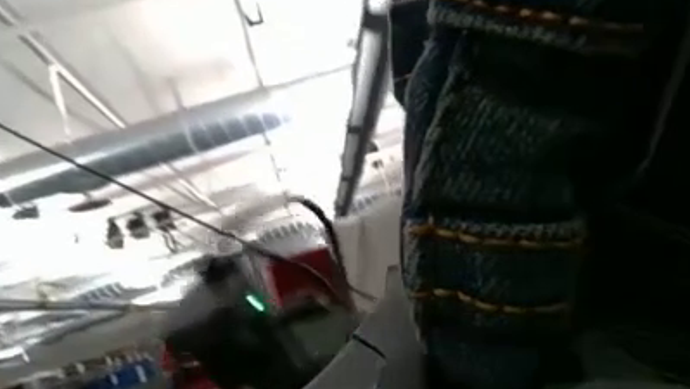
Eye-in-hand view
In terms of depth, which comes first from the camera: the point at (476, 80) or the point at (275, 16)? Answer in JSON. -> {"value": "point at (476, 80)"}
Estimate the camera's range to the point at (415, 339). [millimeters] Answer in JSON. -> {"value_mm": 73}
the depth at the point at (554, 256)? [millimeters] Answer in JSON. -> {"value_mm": 68}
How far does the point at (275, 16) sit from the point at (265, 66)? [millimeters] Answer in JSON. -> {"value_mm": 407}
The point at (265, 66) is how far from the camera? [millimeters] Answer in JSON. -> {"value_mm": 2997}
